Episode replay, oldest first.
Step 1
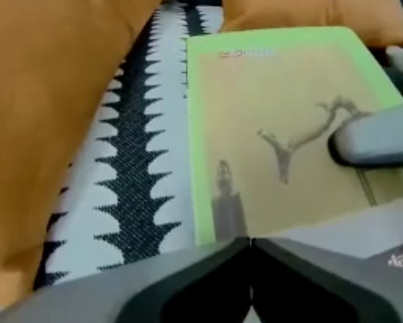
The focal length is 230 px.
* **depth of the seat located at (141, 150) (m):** 0.168
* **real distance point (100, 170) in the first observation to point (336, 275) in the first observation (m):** 0.148
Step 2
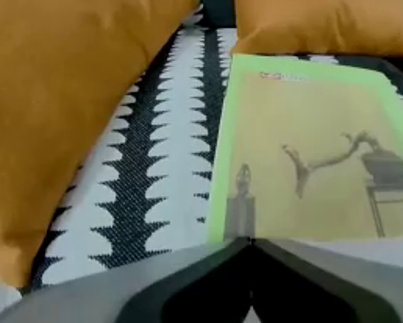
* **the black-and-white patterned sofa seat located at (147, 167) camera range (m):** 0.178
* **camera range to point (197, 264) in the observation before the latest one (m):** 0.086
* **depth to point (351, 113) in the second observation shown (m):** 0.159
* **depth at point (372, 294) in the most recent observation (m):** 0.057
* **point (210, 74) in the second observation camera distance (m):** 0.256
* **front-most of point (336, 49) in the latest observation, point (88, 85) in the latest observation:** point (88, 85) in the latest observation
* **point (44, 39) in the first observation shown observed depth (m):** 0.131
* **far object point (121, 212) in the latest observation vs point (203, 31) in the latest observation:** point (203, 31) in the latest observation
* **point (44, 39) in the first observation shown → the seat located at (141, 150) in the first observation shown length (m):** 0.097
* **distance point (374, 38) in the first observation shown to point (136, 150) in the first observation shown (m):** 0.409
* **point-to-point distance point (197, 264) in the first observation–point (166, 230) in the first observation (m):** 0.054
